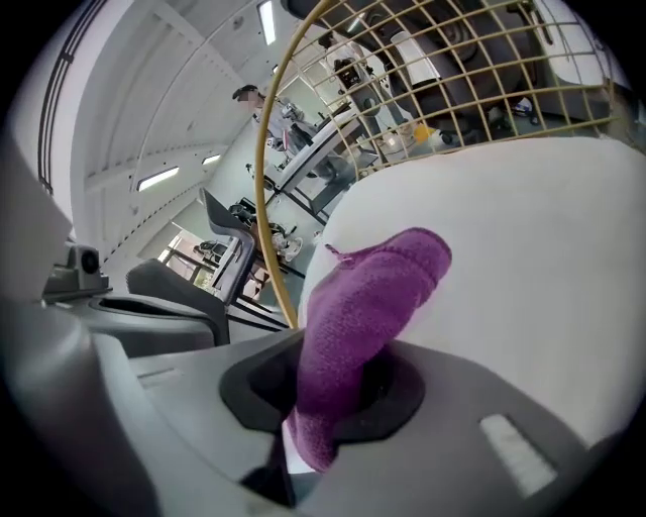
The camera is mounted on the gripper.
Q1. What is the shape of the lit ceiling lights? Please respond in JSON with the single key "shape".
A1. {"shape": "rectangular"}

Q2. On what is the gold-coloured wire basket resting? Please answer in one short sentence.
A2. The wire basket is on the white surface.

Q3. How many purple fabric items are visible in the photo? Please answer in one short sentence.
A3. There is one purple fabric item.

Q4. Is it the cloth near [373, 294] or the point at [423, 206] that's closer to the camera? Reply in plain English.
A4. The nearer one is the cloth near [373, 294].

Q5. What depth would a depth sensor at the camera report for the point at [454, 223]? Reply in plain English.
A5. Around 103 mm.

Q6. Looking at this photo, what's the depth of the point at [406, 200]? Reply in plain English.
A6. 142 mm from the camera.

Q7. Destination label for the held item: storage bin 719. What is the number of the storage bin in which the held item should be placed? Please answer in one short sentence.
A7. The held item should be placed in storage bin 719.

